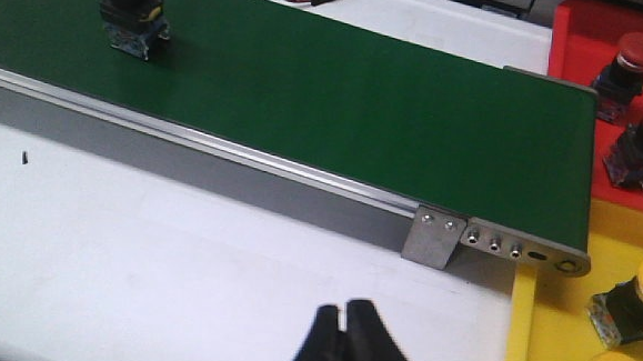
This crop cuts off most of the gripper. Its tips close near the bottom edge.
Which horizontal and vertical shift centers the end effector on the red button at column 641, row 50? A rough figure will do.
240 mm right, 24 mm up
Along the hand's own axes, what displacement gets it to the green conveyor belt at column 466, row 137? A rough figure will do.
85 mm right, 27 mm down, 283 mm forward
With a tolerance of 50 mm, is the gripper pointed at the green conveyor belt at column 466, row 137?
Nope
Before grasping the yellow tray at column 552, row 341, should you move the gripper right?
Yep
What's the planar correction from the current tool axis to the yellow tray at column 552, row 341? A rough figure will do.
142 mm right, 157 mm down
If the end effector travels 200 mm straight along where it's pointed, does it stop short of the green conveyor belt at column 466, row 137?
Yep
